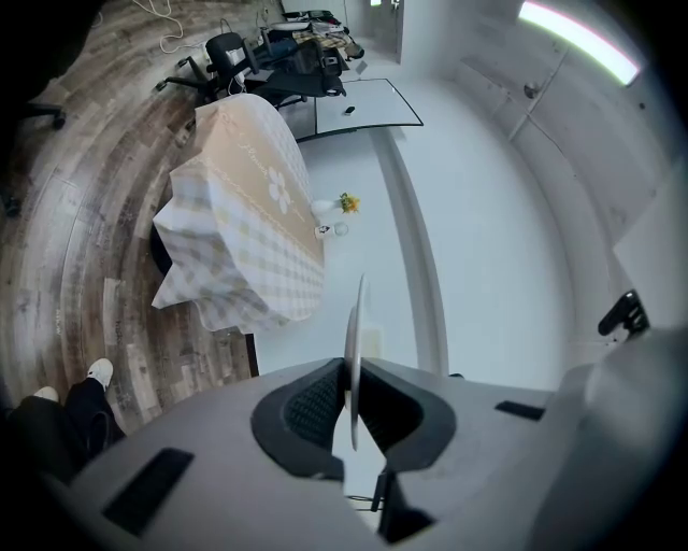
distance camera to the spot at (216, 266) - 12.2 inches
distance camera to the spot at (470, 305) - 34.4 inches
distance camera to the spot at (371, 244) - 46.0 inches
